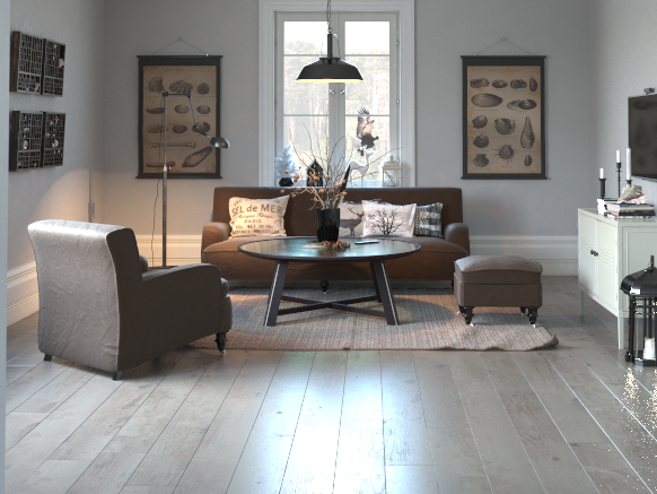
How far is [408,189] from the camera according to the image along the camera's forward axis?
8.62m

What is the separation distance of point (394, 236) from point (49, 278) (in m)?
3.37

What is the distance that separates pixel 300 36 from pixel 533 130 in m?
2.30

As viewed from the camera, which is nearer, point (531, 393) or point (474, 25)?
point (531, 393)

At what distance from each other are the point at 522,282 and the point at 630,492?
2.99 metres

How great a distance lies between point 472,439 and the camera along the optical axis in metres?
4.35

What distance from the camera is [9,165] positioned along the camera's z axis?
270 inches

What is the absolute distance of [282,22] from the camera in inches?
359

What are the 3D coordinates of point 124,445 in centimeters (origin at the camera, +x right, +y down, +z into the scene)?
(-86, 83, 429)

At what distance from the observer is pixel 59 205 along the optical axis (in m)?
8.00

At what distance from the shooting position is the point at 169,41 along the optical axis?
9.14m

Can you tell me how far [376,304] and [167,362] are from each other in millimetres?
2213

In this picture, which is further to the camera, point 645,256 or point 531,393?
point 645,256

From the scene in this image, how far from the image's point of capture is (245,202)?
27.9ft

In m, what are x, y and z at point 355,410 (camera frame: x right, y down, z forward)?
(0.13, 0.77, 4.79)

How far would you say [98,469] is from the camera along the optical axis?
13.1 feet

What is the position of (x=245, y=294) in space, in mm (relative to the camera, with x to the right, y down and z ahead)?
(-663, 375, 8073)

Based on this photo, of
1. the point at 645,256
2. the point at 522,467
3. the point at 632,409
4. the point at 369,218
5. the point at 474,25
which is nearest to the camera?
the point at 522,467

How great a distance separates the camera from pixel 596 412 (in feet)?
15.5

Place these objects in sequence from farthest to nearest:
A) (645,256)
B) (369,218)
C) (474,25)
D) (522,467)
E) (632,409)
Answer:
(474,25), (369,218), (645,256), (632,409), (522,467)

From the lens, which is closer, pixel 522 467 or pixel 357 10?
pixel 522 467

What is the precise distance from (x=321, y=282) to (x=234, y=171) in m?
1.70

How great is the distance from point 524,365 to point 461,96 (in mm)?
3978
